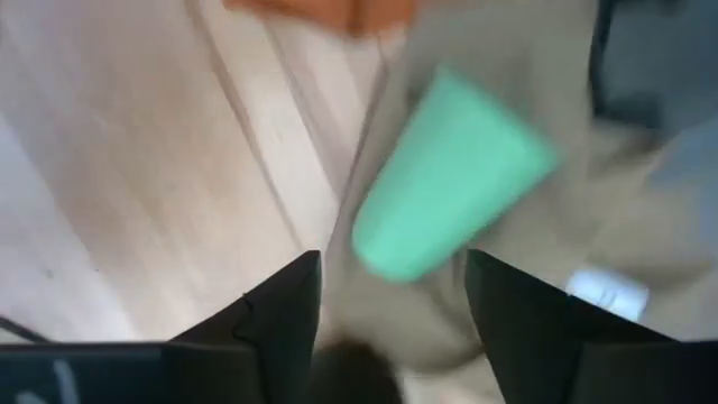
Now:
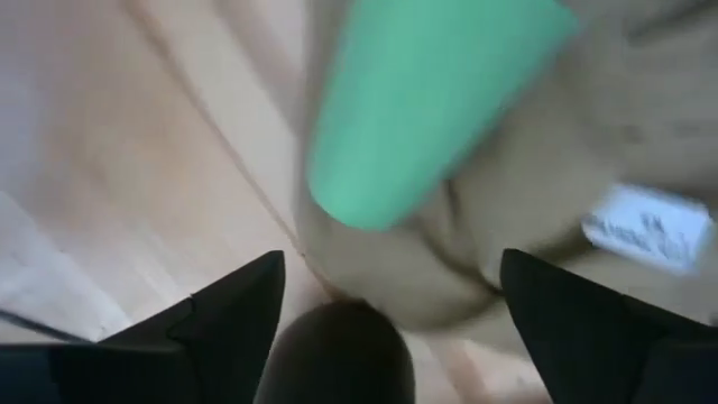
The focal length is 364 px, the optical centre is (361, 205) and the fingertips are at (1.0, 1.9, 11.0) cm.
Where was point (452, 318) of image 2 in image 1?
[444, 363]
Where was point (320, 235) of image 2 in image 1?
[343, 280]
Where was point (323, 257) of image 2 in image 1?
[342, 299]
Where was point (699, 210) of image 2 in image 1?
[643, 288]
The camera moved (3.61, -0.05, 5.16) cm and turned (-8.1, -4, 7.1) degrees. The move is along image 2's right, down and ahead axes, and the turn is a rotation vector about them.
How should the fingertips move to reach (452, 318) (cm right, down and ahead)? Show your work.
In image 1: (444, 363)
Lens distortion: small
With the camera's turn undone = (444, 363) rotated by (8.1, 4, -7.1) degrees = (482, 295)
Disparity in x = 482 − 452 = 30 px
Pixels from centre = 482 − 361 = 121 px
Depth = (focal length × move right − pixels from centre × move ahead) / disparity = (364 × 3.61 − 121 × 5.16) / 30 = (1314.04 − 624.36) / 30 = 689.68 / 30 = 23.0 cm
Right of the camera = (x − centre x) × depth / focal length = (452 − 361) × 23.0 / 364 = 5.8 cm
Down from the camera = (y − centre y) × depth / focal length = (318 − 205) × 23.0 / 364 = 7.1 cm
Offset = (right, down, depth) − fingertips = (5.8, 7.1, 23.0) − (1.0, 1.9, 11.0) = (4.8, 5.2, 12.0) cm
Would the fingertips close on that exact spot? no
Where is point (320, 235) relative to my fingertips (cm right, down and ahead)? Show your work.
In image 1: (343, 280)
Lens distortion: small
With the camera's turn undone = (343, 280) rotated by (8.1, 4, -7.1) degrees = (375, 228)
Disparity in x = 375 − 320 = 55 px
Pixels from centre = 375 − 361 = 14 px
Depth = (focal length × move right − pixels from centre × move ahead) / disparity = (364 × 3.61 − 14 × 5.16) / 55 = (1314.04 − 72.24) / 55 = 1241.8 / 55 = 22.6 cm
Right of the camera = (x − centre x) × depth / focal length = (320 − 361) × 22.6 / 364 = -2.5 cm
Down from the camera = (y − centre y) × depth / focal length = (235 − 205) × 22.6 / 364 = 1.9 cm
Offset = (right, down, depth) − fingertips = (-2.5, 1.9, 22.6) − (1.0, 1.9, 11.0) = (-3.5, 0.0, 11.6) cm
Would the fingertips close on that exact spot? no
